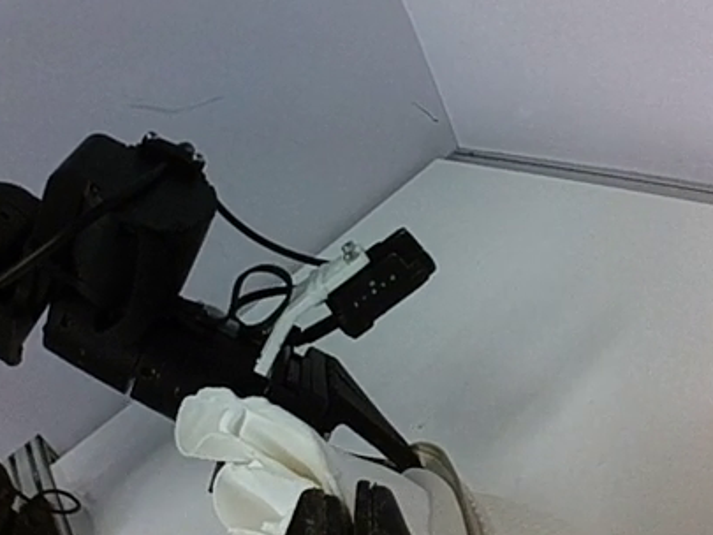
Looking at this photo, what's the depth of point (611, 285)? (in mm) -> 550
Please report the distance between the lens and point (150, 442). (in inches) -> 25
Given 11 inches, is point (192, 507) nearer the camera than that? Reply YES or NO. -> NO
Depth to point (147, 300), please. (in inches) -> 10
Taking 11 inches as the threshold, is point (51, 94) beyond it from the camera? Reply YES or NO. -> YES
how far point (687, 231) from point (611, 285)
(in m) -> 0.11
